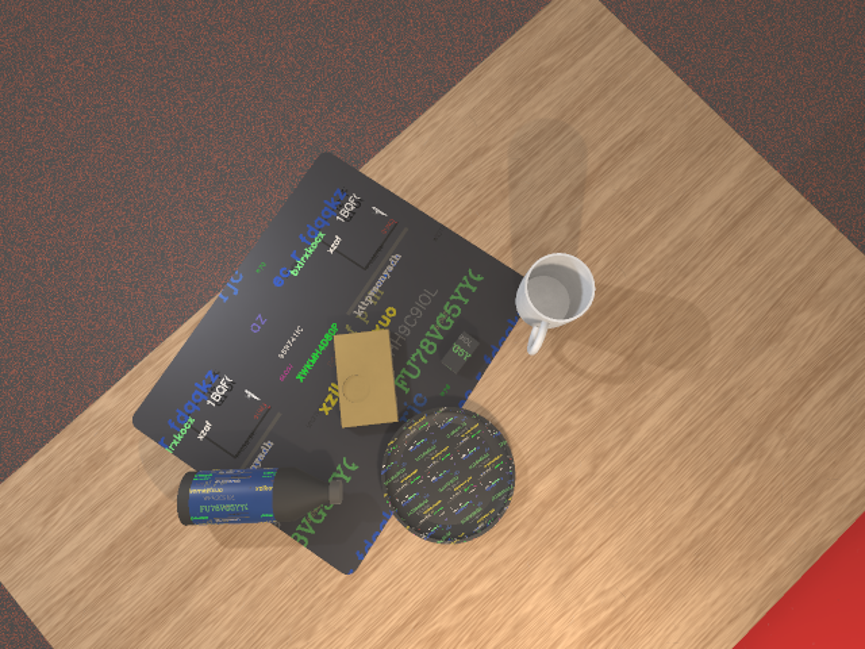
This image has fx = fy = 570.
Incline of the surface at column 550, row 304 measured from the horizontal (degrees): 0°
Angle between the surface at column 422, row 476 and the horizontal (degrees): 0°
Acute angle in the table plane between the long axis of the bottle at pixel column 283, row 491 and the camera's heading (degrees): 90°
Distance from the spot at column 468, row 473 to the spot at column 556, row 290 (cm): 28.3 centimeters
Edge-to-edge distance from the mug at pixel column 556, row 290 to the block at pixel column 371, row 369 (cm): 18.0 centimeters
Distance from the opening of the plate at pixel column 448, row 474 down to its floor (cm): 1.1 centimeters
